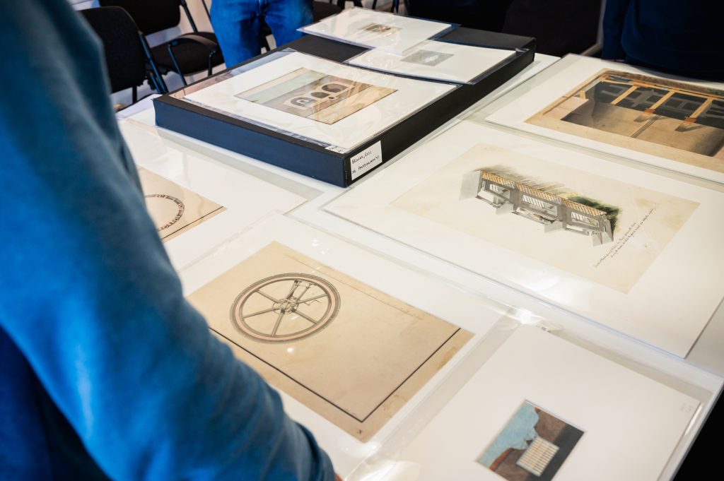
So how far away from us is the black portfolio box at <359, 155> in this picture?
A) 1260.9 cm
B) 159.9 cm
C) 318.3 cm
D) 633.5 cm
B) 159.9 cm

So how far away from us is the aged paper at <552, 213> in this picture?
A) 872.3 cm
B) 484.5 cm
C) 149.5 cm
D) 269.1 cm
C) 149.5 cm

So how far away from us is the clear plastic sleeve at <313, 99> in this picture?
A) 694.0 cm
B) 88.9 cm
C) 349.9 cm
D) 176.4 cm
D) 176.4 cm

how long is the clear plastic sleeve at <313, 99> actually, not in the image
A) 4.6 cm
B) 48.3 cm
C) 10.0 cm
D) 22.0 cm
B) 48.3 cm

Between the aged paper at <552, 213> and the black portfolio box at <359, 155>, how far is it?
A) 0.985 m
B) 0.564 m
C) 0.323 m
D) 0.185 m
C) 0.323 m

